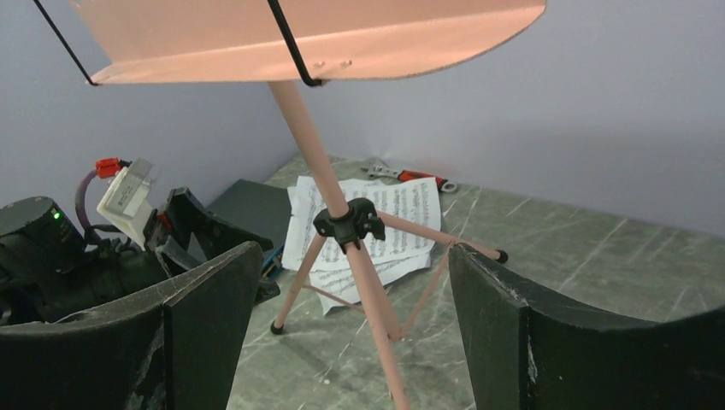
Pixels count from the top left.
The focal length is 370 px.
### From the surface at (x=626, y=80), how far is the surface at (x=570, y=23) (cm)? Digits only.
10.3

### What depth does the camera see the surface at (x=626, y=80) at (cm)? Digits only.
47.5

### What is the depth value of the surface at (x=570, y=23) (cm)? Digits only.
47.6

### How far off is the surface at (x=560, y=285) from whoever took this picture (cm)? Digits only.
52.7

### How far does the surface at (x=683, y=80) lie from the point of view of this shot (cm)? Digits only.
43.9

